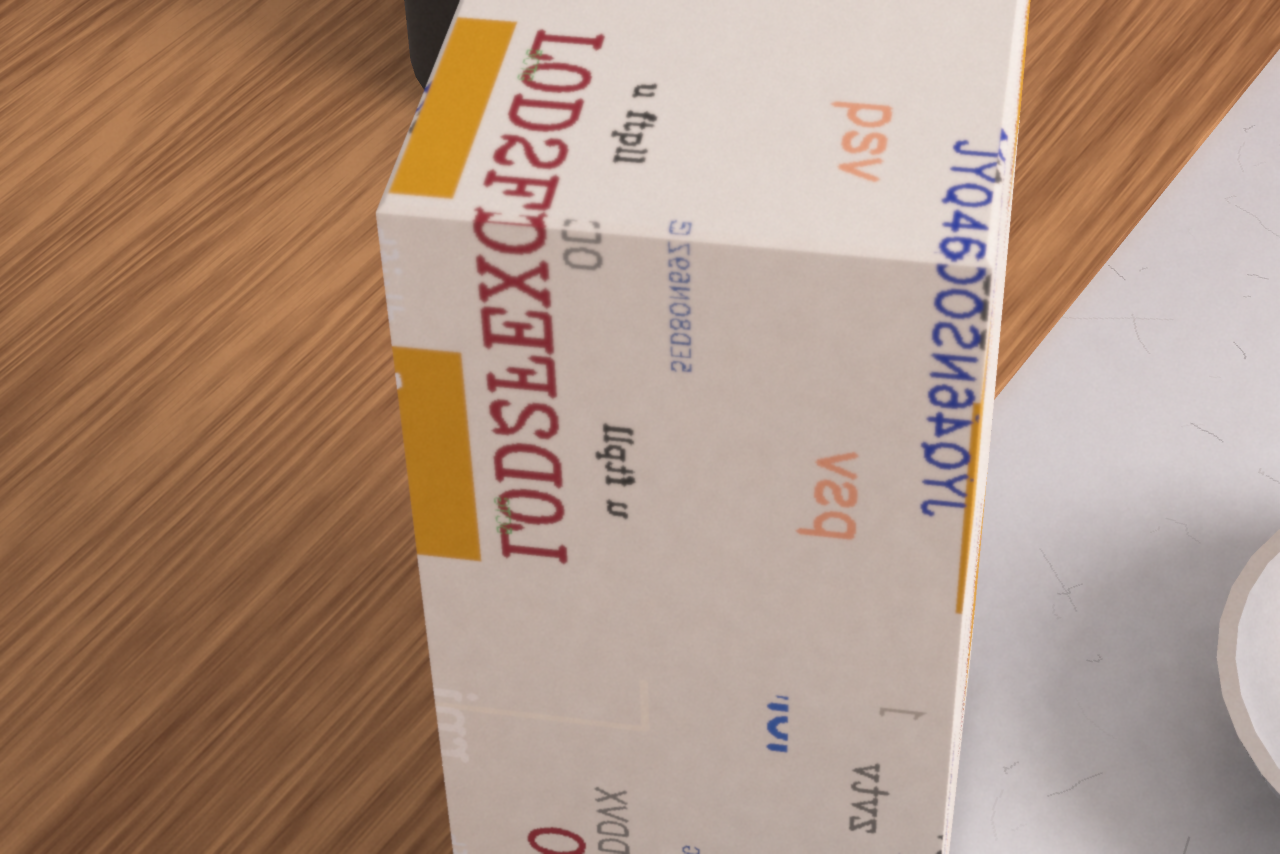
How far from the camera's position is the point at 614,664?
1.038ft

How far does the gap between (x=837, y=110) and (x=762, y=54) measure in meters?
0.013

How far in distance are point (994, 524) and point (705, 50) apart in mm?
202

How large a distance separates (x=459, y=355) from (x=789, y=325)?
0.123ft

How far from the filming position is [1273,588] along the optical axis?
0.437 m

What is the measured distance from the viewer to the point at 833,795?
32.6cm

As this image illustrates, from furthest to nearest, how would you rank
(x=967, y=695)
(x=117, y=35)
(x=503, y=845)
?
(x=117, y=35) > (x=967, y=695) > (x=503, y=845)

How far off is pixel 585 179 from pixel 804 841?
10.2 centimetres

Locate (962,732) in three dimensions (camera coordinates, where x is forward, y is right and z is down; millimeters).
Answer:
(441, 55, 52)

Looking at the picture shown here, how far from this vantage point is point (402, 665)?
0.452 metres

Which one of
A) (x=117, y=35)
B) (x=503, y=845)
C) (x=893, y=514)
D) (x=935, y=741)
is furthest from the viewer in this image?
(x=117, y=35)

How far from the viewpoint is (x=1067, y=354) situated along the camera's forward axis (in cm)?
51.0

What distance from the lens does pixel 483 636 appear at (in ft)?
1.040

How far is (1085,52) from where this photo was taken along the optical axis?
1.905ft

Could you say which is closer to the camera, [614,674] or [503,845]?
[614,674]

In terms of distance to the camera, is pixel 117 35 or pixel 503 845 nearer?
pixel 503 845

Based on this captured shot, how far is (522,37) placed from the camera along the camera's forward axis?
0.295 metres

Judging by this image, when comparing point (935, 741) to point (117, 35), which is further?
point (117, 35)

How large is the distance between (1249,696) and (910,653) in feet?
0.440

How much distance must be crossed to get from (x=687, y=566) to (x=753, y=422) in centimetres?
2.5

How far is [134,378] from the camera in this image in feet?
1.670

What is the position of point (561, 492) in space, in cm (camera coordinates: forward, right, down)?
(29.8, -0.9, 0.7)

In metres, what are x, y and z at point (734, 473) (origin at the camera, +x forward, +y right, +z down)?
(0.291, 0.011, 0.005)
